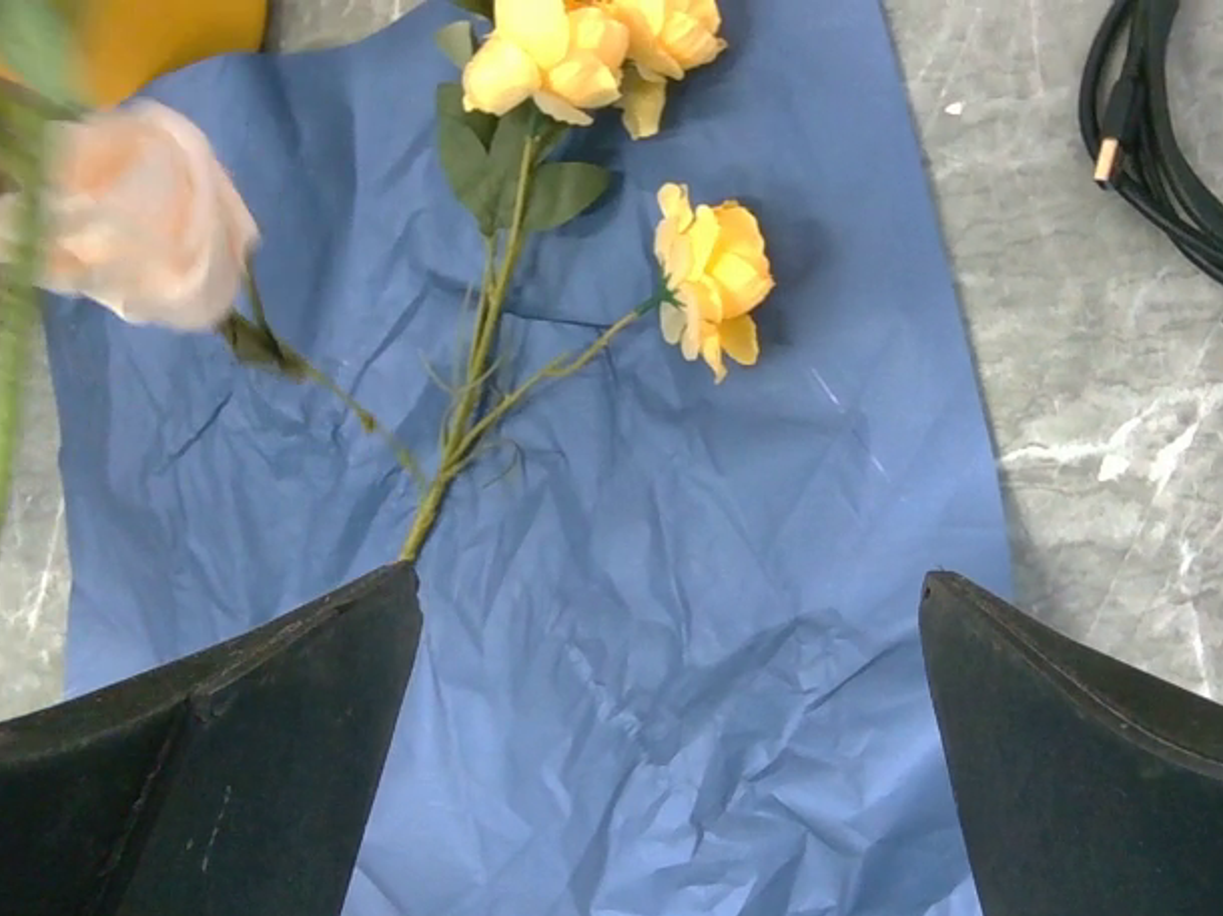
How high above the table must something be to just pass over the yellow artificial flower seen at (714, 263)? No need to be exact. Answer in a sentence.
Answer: It reaches 4 centimeters.
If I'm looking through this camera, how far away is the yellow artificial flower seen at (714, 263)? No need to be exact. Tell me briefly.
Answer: Around 30 centimeters.
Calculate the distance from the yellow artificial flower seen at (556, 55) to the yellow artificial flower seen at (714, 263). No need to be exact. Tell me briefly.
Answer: Approximately 9 centimeters.
